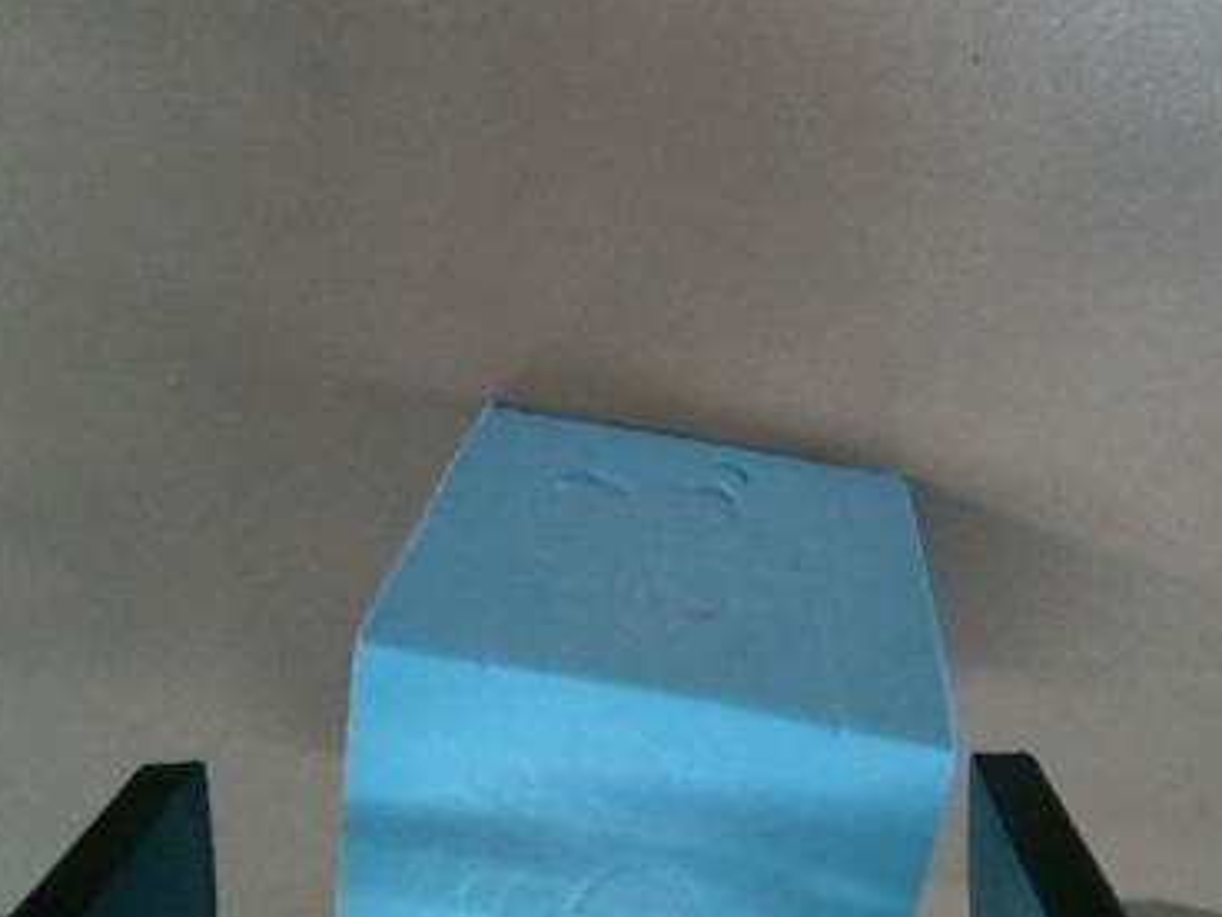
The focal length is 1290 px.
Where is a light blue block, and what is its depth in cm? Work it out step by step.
Location: (649, 769)
Edge pixels: (350, 730), (933, 827)
Span in pixels = √((933 - 350)² + (827 - 730)²) = 591 px
Actual span ≈ 5.9 cm
Depth = focal length · actual span / span in pixels = 1290 · 5.9 / 591 = 12.9 cm
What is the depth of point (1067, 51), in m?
0.157
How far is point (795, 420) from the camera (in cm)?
17.7
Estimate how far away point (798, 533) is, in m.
0.160
